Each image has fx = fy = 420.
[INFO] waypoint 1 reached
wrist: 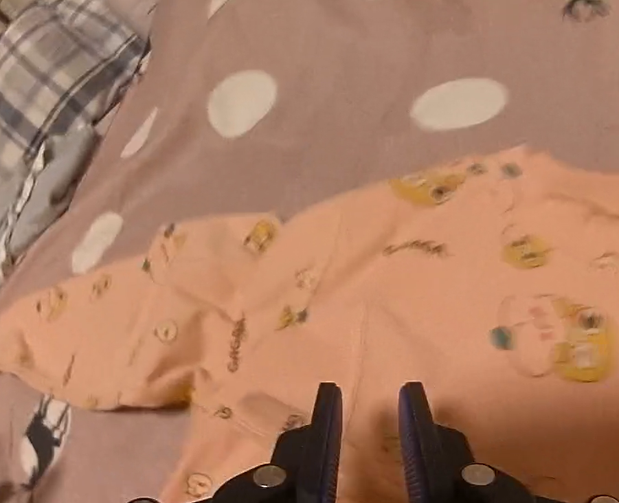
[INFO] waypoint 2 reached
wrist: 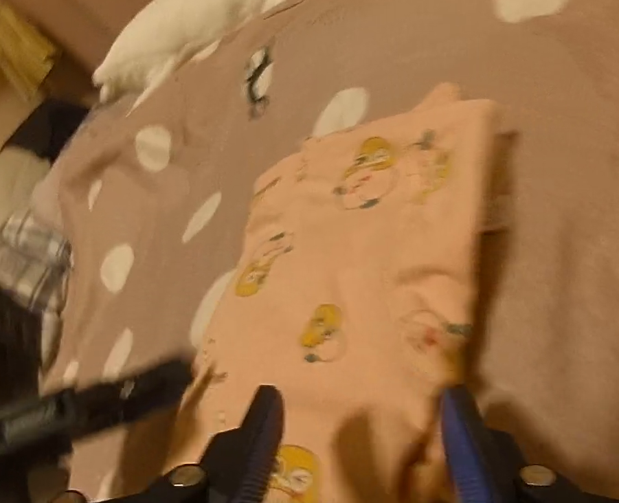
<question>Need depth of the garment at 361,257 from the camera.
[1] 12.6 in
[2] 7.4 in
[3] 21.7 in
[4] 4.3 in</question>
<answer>2</answer>
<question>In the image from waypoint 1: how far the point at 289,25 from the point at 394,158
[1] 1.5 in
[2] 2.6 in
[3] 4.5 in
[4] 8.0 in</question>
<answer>4</answer>
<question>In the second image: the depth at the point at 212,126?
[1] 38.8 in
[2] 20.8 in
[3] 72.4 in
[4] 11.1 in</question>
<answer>2</answer>
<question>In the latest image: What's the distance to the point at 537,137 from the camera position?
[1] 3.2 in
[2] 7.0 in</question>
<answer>2</answer>
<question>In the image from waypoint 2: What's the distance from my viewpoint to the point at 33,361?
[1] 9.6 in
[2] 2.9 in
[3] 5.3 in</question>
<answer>1</answer>
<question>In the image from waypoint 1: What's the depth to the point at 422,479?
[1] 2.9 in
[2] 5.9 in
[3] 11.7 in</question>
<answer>1</answer>
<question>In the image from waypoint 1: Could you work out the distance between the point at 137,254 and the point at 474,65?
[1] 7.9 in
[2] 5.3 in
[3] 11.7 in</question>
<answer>3</answer>
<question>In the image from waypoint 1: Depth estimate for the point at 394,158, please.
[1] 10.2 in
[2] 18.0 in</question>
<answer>1</answer>
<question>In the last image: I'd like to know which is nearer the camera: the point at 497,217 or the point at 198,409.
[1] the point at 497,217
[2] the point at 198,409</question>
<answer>1</answer>
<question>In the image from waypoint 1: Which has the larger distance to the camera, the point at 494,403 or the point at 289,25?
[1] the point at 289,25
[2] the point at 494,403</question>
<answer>1</answer>
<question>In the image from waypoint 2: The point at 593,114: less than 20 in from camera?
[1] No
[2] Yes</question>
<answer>2</answer>
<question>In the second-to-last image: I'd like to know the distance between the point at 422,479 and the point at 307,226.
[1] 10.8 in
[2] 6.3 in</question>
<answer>2</answer>
